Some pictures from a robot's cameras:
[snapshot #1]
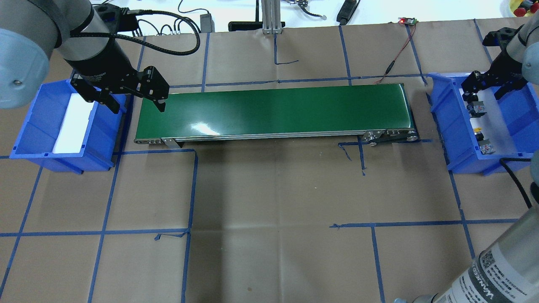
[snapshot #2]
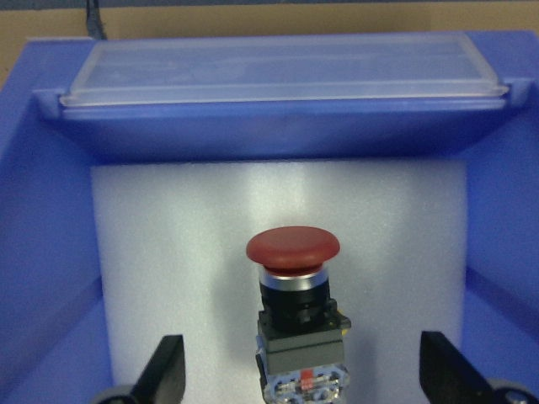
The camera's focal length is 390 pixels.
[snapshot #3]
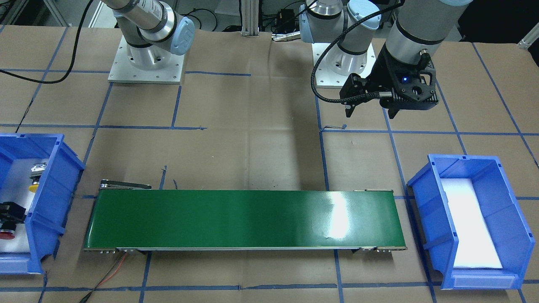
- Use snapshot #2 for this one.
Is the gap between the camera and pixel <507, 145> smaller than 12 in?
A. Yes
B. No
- A
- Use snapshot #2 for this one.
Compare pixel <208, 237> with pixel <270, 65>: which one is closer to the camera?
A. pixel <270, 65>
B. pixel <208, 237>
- A
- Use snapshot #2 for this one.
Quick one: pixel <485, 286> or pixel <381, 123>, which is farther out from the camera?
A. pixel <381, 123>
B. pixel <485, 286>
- B
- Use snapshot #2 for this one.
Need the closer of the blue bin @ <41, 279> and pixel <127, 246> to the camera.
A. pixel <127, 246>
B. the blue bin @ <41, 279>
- B
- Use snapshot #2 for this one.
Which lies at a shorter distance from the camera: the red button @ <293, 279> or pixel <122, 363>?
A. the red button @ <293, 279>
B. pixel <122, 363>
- A
